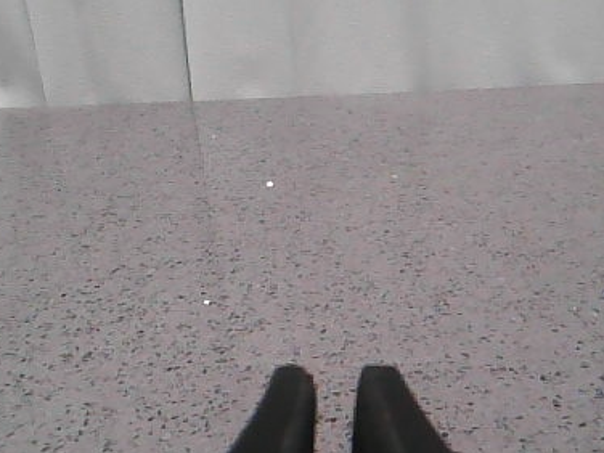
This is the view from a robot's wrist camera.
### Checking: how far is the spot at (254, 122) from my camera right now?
22.6 inches.

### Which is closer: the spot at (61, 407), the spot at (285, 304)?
The spot at (61, 407).

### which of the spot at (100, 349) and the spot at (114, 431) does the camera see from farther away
The spot at (100, 349).

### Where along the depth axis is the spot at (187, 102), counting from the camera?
25.0 inches.

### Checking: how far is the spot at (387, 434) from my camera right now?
3.6 inches.

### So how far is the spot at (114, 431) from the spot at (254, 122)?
13.5 inches.

